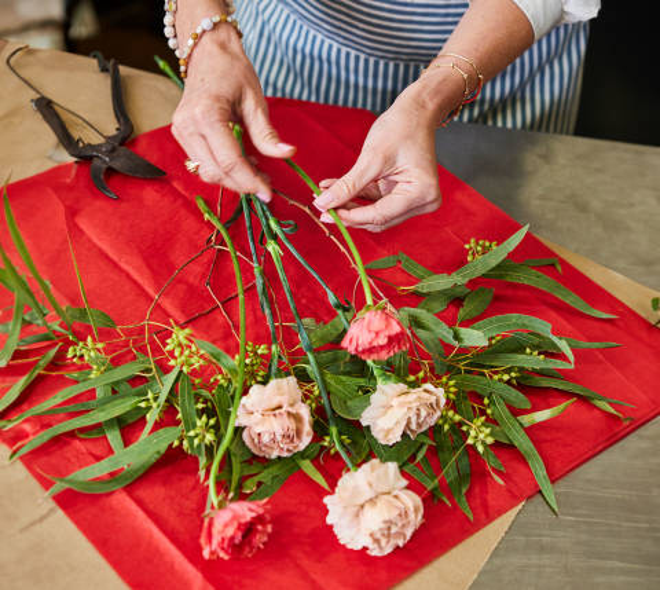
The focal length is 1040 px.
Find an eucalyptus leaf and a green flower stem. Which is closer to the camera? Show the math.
Eucalyptus leaf: at (543, 285), depth ≈ 101.8 cm
Green flower stem: at (239, 354), depth ≈ 86.1 cm
Depths: 86.1 < 101.8
Closer to the camera: green flower stem
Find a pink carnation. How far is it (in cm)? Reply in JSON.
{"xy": [235, 530], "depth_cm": 77.0}
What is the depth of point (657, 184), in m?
1.198
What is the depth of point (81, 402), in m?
0.934
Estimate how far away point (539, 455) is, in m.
0.934
